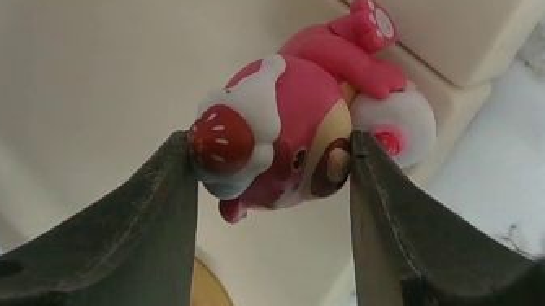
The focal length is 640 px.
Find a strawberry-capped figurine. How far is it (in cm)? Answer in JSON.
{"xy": [270, 147], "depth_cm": 12.8}
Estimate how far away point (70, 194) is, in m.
0.28
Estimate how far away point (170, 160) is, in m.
0.12
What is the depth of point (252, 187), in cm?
13.3
